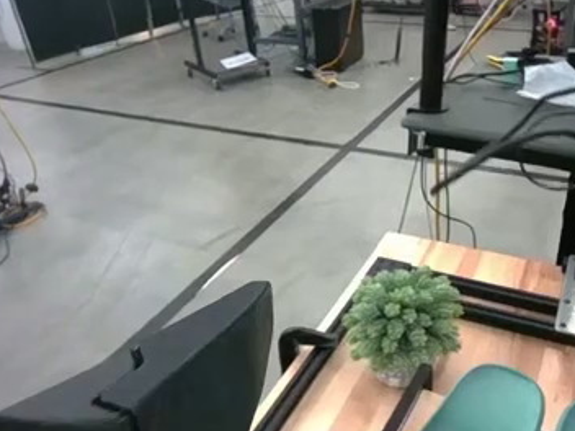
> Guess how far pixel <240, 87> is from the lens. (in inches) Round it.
approx. 178 inches
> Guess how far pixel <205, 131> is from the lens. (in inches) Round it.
approx. 148 inches
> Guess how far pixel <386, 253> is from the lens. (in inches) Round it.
approx. 35 inches
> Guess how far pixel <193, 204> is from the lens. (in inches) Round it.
approx. 114 inches
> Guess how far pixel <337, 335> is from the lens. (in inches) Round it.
approx. 28 inches
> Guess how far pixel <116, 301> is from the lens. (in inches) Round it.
approx. 90 inches
